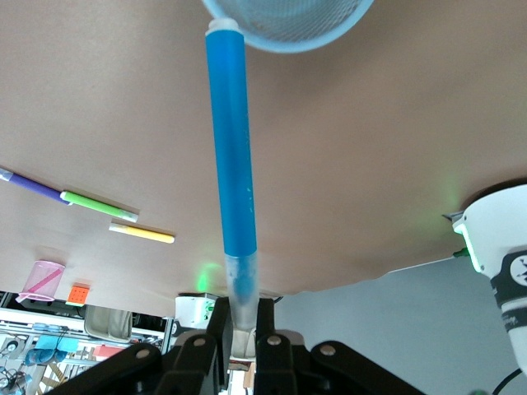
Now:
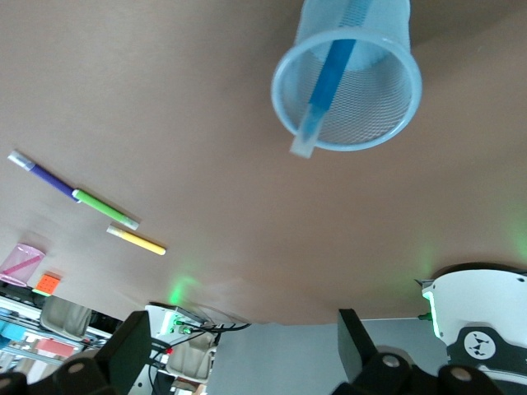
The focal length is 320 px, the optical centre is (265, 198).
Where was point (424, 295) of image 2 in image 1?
[456, 229]
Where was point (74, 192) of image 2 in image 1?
[62, 195]
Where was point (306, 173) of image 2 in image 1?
[292, 114]
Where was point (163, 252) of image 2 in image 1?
[172, 240]
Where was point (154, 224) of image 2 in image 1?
[153, 212]
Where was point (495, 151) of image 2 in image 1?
[516, 25]
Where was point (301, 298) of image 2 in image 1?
[325, 260]
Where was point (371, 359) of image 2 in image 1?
on the gripper
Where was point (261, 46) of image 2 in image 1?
out of view
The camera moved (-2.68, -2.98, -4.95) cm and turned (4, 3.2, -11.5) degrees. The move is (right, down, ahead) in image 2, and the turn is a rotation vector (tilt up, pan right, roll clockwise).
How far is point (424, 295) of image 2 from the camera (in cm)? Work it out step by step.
Same point in image 1: (456, 229)
Lens distortion: small
Corrected for the turn = (456, 229) rotated by (-4, -3.2, 11.5) degrees = (423, 286)
Shift in y = 286 - 295 = -9 px, too small to triangulate
Depth by eye ≈ 58.2 cm
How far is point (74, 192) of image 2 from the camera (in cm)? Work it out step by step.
Same point in image 1: (62, 195)
Lens distortion: small
Corrected for the turn = (62, 195) rotated by (-4, -3.2, 11.5) degrees = (39, 174)
Shift in x = 39 - 74 = -35 px
Pixels from centre = 39 - 265 = -226 px
Depth = (focal length × move right - pixels from centre × move ahead) / shift = (320 × (-2.68) - (-226) × (-4.95)) / (-35) = (-857.6 - 1118.7) / (-35) = -1976.3 / (-35) = 56.5 cm
